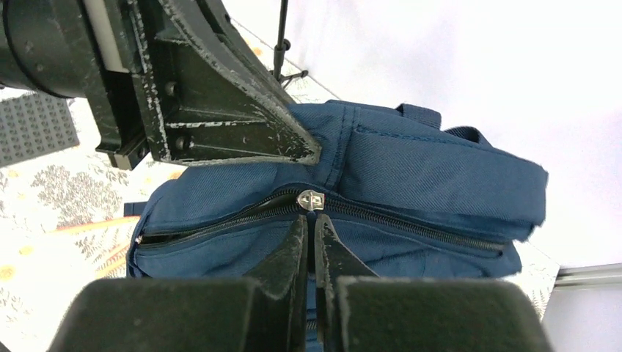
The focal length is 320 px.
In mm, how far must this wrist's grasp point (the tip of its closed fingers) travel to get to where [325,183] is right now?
30

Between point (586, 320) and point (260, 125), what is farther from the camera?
point (586, 320)

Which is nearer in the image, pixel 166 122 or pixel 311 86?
pixel 166 122

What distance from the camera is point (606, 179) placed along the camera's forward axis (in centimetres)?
47.6

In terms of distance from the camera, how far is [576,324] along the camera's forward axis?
23.53 inches

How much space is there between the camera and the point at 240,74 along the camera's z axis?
0.482 feet

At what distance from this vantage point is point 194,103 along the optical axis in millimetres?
158

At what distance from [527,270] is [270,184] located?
698 mm

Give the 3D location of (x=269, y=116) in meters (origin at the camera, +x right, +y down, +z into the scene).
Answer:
(-0.022, -0.032, 0.160)

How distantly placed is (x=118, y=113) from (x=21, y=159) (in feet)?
1.90

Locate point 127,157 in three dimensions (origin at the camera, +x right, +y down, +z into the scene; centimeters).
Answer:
(-8.6, -1.0, 14.6)

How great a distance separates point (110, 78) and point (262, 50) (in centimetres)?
65.4

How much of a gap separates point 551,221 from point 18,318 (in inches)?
36.10

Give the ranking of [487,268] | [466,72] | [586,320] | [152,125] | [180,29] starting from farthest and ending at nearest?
[586,320], [466,72], [487,268], [152,125], [180,29]

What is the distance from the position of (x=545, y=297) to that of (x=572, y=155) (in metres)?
0.34

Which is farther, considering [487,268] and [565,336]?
[565,336]

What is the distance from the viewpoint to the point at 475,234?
0.559ft

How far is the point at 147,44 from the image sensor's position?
0.418 feet

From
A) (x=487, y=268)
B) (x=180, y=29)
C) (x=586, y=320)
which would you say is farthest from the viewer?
(x=586, y=320)

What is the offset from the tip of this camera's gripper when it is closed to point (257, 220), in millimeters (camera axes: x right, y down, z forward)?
(-31, 4, 28)

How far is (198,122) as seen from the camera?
158 millimetres

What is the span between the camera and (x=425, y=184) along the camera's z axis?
15.8cm

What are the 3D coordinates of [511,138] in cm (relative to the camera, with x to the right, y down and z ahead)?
(33.0, -6.8, 52.6)

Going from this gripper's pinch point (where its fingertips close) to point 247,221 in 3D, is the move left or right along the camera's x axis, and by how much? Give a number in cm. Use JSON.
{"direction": "left", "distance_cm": 3.7}

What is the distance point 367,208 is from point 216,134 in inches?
3.51

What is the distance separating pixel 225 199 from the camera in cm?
18.6

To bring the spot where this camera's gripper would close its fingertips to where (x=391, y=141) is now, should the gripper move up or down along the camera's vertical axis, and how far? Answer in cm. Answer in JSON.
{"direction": "up", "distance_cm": 3.7}
